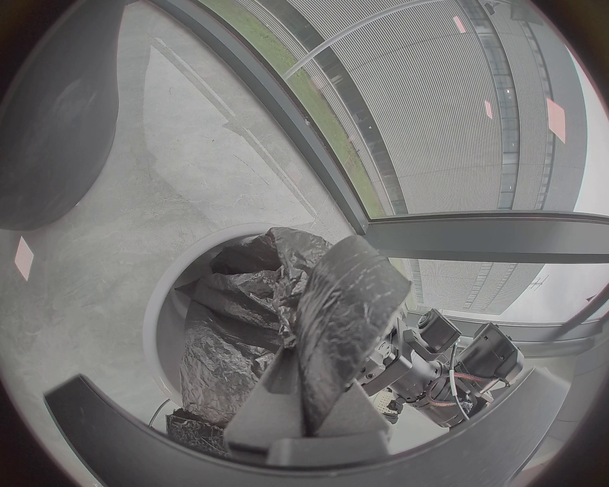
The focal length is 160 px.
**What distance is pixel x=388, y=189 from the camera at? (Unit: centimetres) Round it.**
59cm.

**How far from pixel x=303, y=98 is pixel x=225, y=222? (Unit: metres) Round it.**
0.45m.

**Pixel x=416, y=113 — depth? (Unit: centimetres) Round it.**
33cm.

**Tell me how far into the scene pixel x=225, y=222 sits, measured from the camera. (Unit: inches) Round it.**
14in.

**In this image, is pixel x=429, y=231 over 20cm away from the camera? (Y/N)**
Y.

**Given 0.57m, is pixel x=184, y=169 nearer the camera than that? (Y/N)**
Y.

